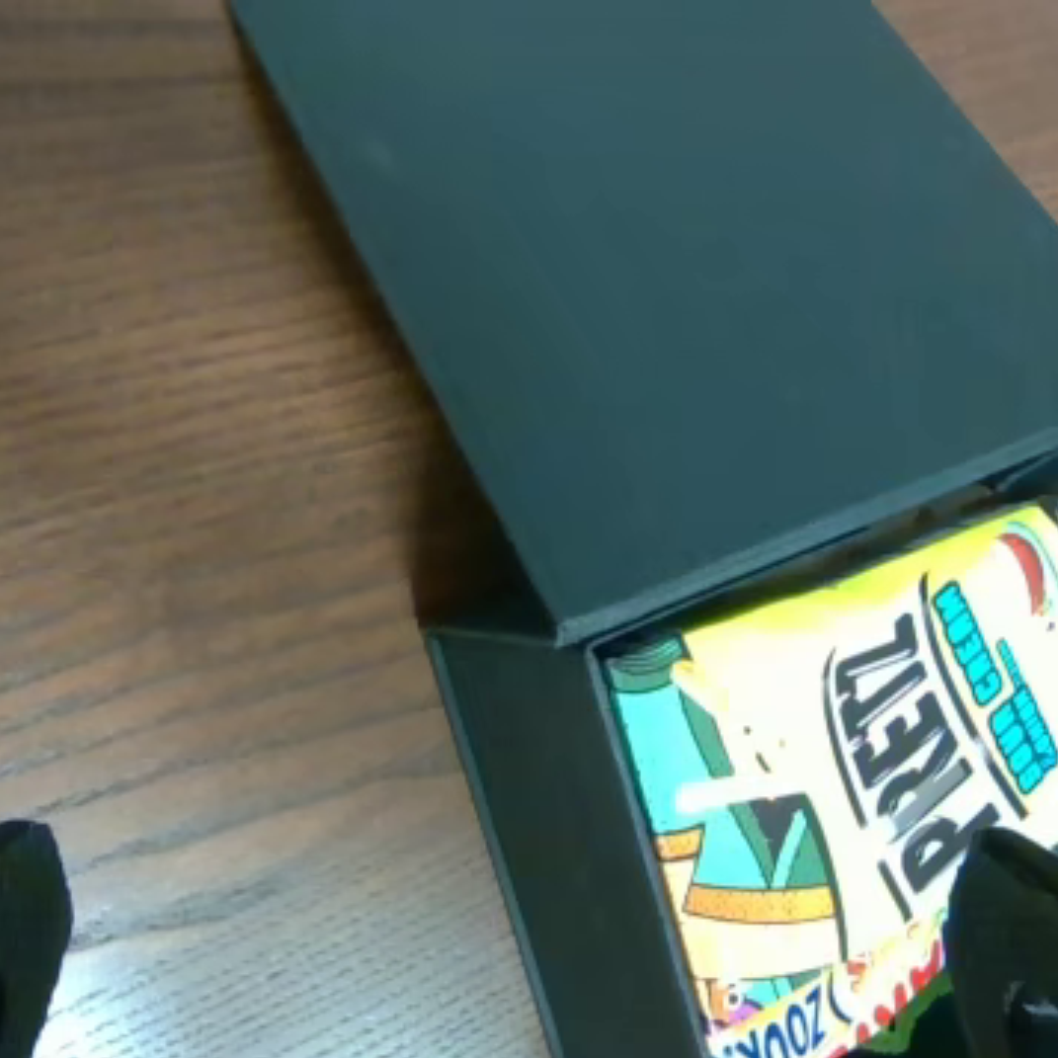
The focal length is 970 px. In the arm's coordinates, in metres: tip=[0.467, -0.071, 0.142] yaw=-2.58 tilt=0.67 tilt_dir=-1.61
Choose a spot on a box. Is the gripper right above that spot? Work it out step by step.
Box: at (766, 327)
Going straight down, the gripper lands at: (243, 717)
Offset right in the picture ≈ 0.105 m
Offset up in the picture ≈ 0.091 m
Picture right, in the arm's axes = (cos(yaw), sin(yaw)) = (cos(-2.58), sin(-2.58)) = (-0.846, -0.533)
Picture up, in the arm's axes = (-sin(yaw), cos(yaw)) = (0.533, -0.846)
Move = offset right × picture right + offset up × picture up = 0.105 × (-0.846, -0.533) + 0.091 × (0.533, -0.846) = (-0.040, -0.133) m
Target = tip + move = (0.467, -0.071) + (-0.040, -0.133) = (0.427, -0.204) m
Distance to move = √((-0.040)² + (-0.133)²) = 0.139 m
Lined up (within 0.02 m)? 0.139 ≥ 0.02, so no
